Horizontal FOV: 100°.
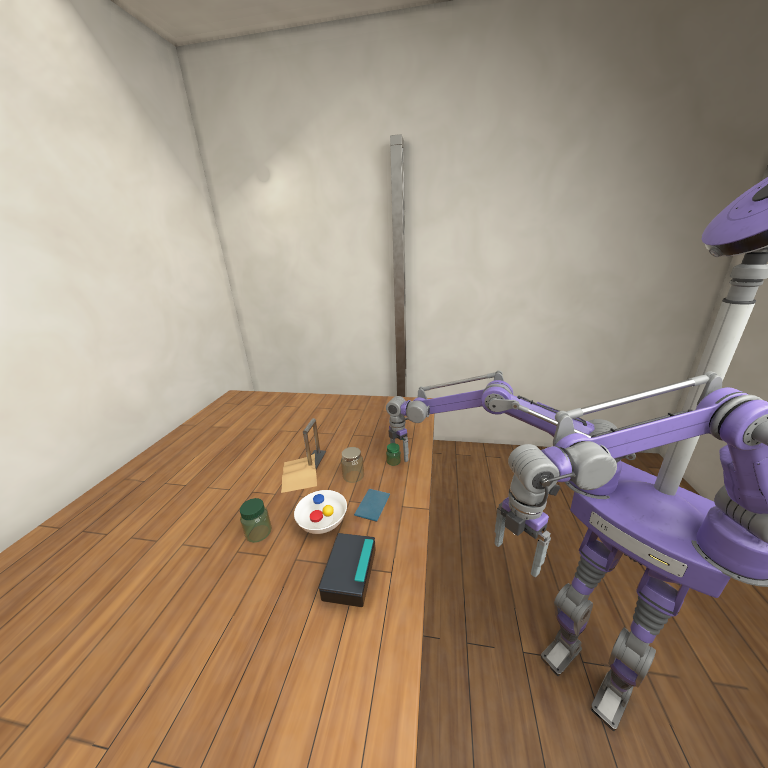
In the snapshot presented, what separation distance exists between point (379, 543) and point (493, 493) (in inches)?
58.98

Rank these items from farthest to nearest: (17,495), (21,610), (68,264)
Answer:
(68,264) > (17,495) > (21,610)

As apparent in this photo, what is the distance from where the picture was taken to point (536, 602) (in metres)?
1.59

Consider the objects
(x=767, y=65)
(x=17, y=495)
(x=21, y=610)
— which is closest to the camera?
(x=21, y=610)

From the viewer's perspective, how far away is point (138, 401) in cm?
186.2

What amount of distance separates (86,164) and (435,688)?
2.85 metres

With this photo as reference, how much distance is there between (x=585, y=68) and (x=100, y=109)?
8.417 feet

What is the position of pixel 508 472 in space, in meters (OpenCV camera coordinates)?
(0.962, 0.684, 2.472)

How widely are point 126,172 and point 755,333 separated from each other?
364.6cm

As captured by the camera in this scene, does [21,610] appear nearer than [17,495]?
Yes

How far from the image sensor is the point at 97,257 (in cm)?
161.6

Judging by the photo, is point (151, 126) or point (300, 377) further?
point (300, 377)

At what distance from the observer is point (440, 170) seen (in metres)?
2.07

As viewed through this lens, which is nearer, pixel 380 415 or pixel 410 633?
pixel 410 633

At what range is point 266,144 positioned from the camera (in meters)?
2.17

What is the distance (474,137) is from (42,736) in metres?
2.88

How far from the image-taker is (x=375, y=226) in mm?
2267

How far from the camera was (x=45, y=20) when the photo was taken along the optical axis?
1.38 metres

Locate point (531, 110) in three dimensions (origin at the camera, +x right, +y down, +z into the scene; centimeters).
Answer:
(86.4, -160.1, 187.4)

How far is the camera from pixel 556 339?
2375 millimetres

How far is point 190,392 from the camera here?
2.25 meters

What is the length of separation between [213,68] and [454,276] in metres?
2.04

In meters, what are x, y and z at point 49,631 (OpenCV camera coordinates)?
(-0.870, 0.643, 0.832)
